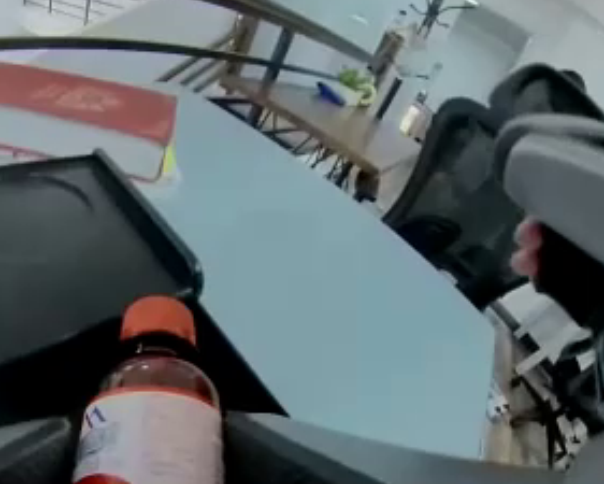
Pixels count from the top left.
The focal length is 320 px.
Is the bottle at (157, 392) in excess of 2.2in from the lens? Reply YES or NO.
YES.
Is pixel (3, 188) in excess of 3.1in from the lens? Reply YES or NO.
YES.
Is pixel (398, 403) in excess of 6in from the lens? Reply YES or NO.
YES.
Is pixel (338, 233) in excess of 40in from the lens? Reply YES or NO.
NO.
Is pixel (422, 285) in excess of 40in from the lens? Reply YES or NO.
NO.
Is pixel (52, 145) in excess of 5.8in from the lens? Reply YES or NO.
YES.
